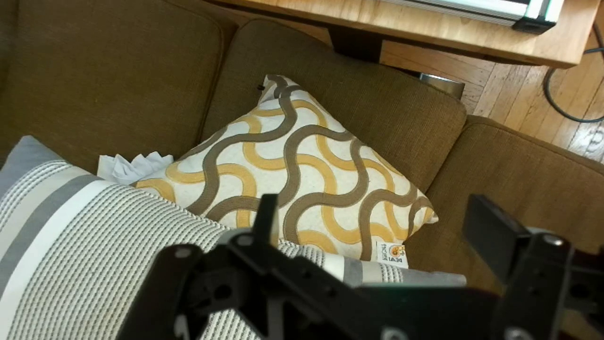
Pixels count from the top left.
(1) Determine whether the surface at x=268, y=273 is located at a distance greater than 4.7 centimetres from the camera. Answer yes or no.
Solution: yes
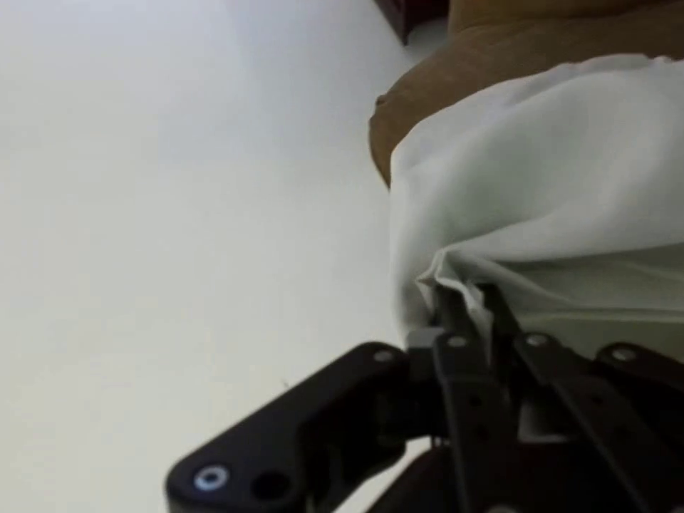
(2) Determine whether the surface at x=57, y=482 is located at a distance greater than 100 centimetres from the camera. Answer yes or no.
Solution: no
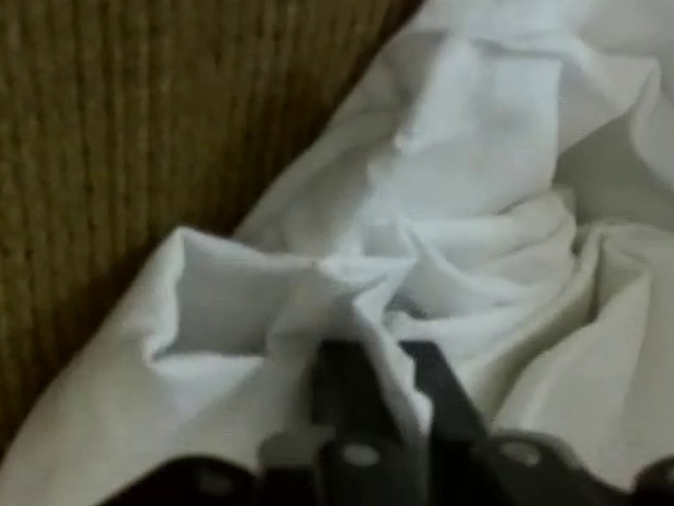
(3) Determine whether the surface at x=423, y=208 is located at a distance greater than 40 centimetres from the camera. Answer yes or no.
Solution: no
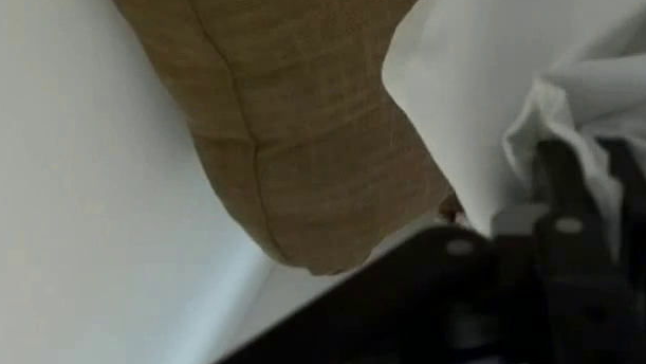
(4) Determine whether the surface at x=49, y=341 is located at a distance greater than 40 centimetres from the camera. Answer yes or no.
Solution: yes
